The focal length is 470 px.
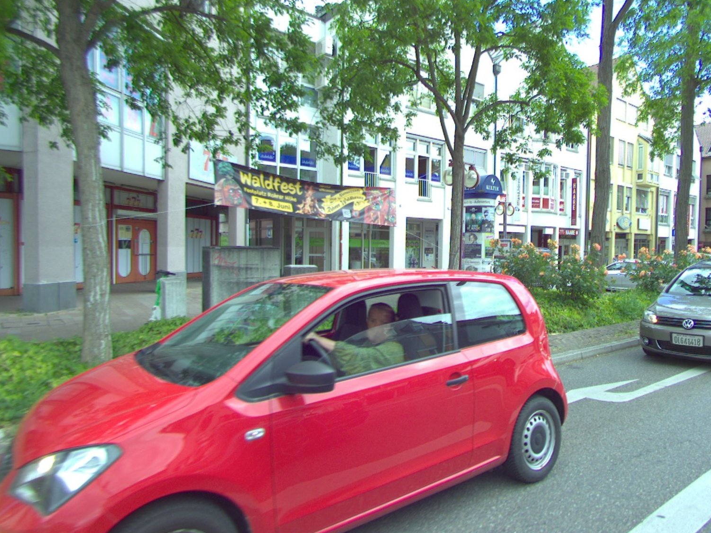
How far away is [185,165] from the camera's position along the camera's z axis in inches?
585

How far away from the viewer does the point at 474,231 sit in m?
15.7

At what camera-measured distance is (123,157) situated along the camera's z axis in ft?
41.2

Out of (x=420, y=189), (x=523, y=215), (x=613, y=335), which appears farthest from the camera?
(x=523, y=215)

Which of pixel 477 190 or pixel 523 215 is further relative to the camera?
pixel 523 215

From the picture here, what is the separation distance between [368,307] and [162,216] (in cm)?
1211

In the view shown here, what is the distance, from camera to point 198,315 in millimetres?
3358

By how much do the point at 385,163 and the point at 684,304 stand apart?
17113 mm

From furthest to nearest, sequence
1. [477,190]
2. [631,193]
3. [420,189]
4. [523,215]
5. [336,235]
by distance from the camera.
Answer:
[631,193] > [523,215] > [420,189] > [336,235] > [477,190]

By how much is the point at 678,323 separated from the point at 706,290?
0.88 metres

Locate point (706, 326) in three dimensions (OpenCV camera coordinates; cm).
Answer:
(498, 82, 644)

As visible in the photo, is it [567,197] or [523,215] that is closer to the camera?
[523,215]

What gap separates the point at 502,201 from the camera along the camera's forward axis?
2303cm

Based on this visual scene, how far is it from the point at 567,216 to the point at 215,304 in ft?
102

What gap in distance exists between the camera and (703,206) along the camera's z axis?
43.9 m

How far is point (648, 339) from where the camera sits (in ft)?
23.0

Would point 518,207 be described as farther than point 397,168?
Yes

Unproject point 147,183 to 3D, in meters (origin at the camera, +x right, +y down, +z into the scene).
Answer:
(-6.84, -2.63, 15.87)

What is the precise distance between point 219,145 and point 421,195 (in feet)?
49.8

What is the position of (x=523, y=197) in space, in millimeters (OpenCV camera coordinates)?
(10114, -4019, 27717)

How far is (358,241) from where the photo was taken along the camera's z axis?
2393 centimetres

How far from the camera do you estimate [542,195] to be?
28064 millimetres

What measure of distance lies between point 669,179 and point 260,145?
43.0 metres
